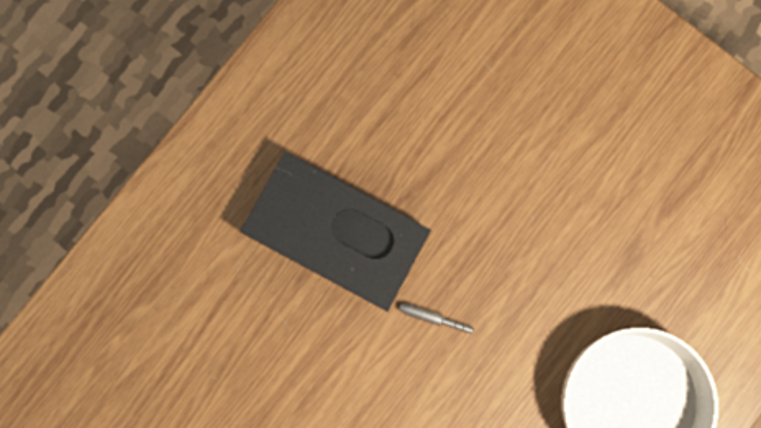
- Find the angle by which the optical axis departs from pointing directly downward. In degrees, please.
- 5°.
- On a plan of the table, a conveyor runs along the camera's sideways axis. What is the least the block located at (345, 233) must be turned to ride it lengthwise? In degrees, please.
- 28°.
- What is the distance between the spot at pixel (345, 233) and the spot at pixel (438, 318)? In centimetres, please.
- 11.4 cm.
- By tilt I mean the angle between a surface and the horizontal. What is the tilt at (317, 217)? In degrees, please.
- 0°.
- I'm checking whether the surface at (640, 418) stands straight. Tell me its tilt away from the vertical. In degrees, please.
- 90°.
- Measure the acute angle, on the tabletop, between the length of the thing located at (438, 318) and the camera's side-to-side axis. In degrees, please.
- 19°.
